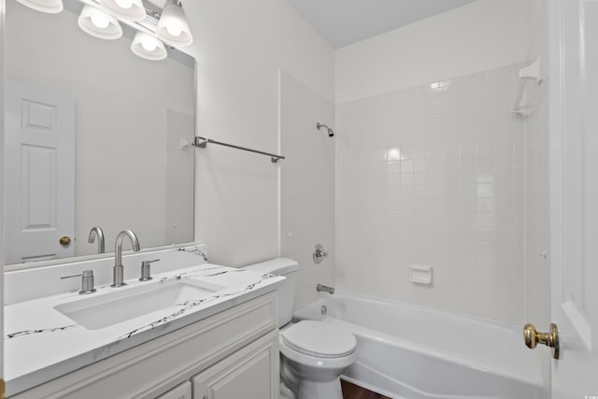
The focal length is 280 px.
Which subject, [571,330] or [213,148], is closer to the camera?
[571,330]

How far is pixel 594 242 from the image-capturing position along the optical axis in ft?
1.28

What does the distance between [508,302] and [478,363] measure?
2.33 ft

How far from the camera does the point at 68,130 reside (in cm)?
100

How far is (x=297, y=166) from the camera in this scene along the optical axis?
2.18 metres

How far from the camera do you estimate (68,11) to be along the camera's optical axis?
1007mm

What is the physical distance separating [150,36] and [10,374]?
4.28 ft

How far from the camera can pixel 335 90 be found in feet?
8.89

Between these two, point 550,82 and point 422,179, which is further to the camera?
point 422,179

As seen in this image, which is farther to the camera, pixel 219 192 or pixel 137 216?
pixel 219 192

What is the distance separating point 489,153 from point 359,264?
135 cm

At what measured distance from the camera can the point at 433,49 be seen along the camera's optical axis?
2227 millimetres

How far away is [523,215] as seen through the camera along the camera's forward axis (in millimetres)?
1889

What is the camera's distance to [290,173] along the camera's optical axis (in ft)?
6.89

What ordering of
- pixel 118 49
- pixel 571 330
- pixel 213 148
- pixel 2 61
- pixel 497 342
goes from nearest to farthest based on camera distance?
1. pixel 2 61
2. pixel 571 330
3. pixel 118 49
4. pixel 213 148
5. pixel 497 342

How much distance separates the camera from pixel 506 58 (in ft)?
6.39

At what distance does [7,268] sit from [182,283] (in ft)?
1.72

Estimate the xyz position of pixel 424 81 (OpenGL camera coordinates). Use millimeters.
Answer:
(1012, 948, -2258)

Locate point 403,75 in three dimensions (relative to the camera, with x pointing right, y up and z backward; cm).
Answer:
(87, 104, -235)

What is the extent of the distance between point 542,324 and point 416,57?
2016 millimetres

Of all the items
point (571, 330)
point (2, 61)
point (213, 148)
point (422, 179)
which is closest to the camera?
point (2, 61)

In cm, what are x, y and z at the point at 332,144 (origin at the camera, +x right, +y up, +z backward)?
(31, 52, -265)

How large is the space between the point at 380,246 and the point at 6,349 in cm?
229
